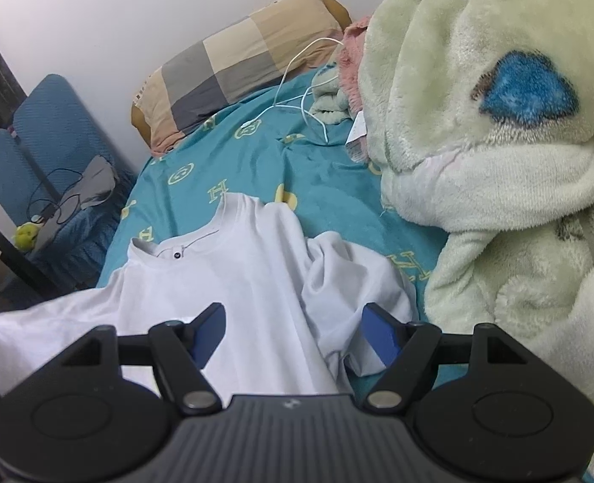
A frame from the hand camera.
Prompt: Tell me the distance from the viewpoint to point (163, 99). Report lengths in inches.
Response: ~33.5 inches.

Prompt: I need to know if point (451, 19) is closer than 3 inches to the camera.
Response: No.

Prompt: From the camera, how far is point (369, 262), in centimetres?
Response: ~29.9 centimetres.

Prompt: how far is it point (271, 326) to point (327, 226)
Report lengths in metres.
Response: ~0.151 metres.

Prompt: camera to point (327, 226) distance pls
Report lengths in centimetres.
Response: ~38.0 centimetres.

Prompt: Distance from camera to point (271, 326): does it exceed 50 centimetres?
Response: No.

